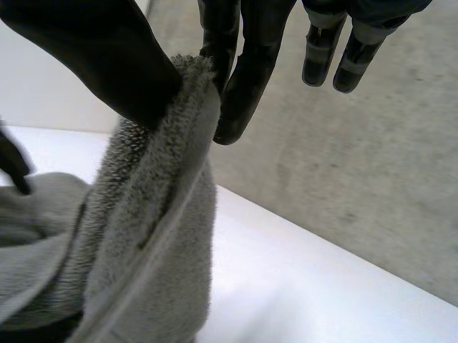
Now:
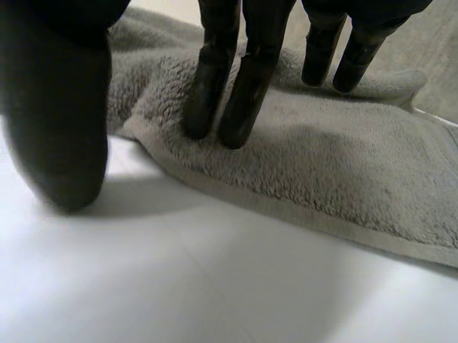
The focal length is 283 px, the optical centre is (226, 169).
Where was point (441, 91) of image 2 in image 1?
[277, 198]
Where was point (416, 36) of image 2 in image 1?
[259, 161]
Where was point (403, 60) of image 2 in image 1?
[254, 175]
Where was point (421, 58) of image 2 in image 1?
[264, 176]
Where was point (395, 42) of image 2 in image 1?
[248, 163]
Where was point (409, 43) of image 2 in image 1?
[256, 165]
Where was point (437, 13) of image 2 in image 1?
[268, 149]
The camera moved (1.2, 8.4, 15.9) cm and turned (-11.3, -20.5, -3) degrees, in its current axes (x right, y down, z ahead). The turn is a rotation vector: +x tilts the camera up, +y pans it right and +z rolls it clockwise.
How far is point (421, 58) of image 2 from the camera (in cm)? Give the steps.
In image 1: (264, 176)
Lens distortion: small
With the camera's turn undone = (264, 176) rotated by (11.3, 20.5, 3) degrees = (380, 122)
Shift in y = 122 − 58 = 64 px
Pixels from centre = 122 − 169 = -47 px
Depth = (focal length × move down − pixels from centre × move ahead) ÷ shift = (283 × 8.4 − (-47) × 15.9) ÷ 64 = (2377.2 − (-747.3)) ÷ 64 = 3124.5 ÷ 64 = 48.8 cm
